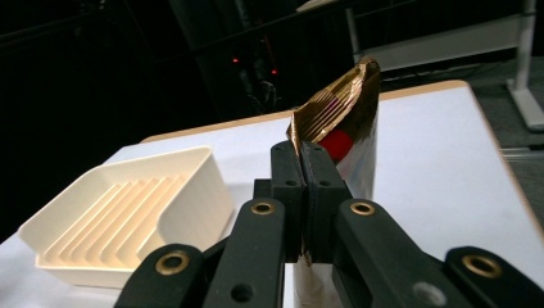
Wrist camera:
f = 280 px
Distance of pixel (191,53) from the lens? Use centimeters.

137.2 cm or so.

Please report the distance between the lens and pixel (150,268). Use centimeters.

Looks like 5.4 cm.

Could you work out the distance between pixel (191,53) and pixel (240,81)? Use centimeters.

Best guess: 40.3 cm.

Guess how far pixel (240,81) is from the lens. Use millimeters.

Roughly 1717 mm from the viewpoint.

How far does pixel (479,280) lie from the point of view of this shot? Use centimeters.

Around 5.1 cm.

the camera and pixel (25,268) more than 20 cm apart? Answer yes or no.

Yes.

